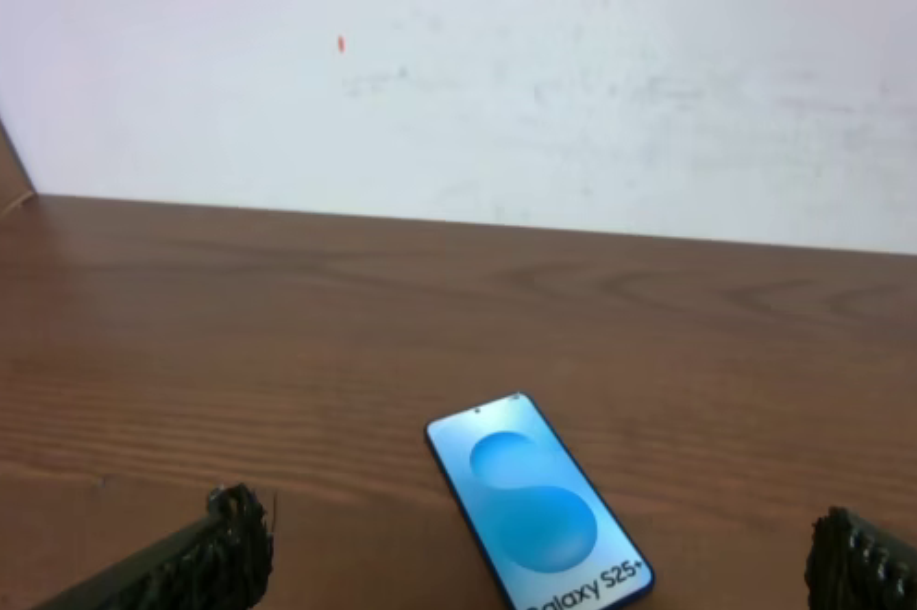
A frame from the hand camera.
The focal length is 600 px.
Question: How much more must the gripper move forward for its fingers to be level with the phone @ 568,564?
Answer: around 0.157 meters

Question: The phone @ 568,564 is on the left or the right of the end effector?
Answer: right

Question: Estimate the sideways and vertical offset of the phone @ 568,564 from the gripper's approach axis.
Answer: right by 0.016 meters, then down by 0.174 meters

